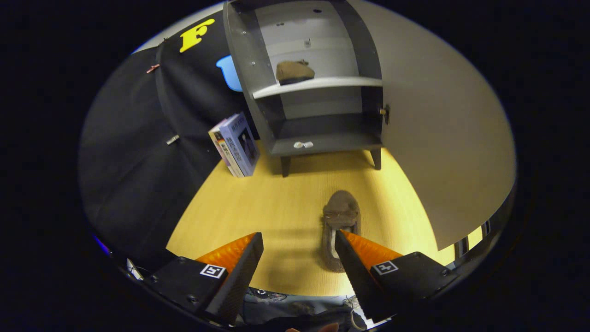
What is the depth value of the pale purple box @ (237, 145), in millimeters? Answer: 507 millimeters
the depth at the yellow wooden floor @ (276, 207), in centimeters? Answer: 45.9 centimeters
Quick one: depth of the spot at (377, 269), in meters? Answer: 0.061 meters
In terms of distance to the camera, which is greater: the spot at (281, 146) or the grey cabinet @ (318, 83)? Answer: the spot at (281, 146)
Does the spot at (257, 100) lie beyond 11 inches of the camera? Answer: yep
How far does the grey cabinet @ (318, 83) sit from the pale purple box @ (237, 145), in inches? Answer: 14.2 inches
